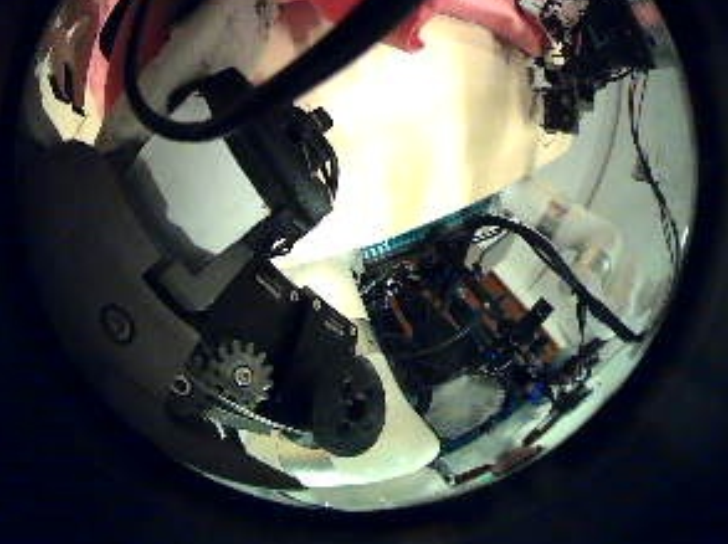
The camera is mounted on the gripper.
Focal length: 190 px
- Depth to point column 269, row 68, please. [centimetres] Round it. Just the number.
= 6
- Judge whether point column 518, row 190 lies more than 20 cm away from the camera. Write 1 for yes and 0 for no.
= 1
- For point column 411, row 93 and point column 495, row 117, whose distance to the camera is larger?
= point column 495, row 117
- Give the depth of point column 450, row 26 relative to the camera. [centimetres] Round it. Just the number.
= 5
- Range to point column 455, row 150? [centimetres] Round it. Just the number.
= 17
